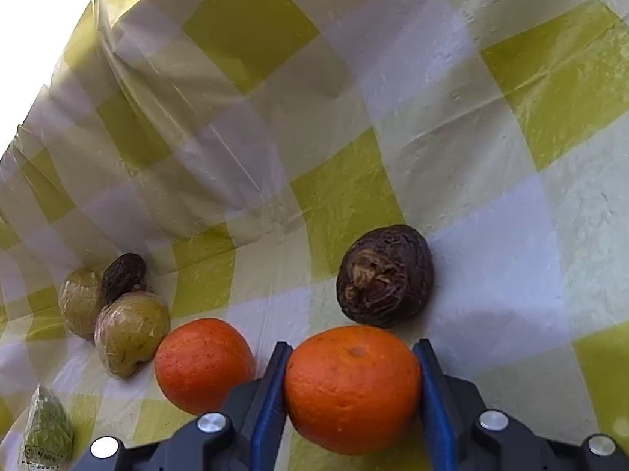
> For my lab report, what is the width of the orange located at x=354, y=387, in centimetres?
3.7
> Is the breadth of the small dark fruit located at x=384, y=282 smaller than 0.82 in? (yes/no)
no
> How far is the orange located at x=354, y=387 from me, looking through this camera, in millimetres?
91
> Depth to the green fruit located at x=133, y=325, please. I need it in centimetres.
19.6
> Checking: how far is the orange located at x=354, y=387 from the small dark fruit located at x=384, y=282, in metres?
0.047
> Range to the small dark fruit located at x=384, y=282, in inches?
5.1
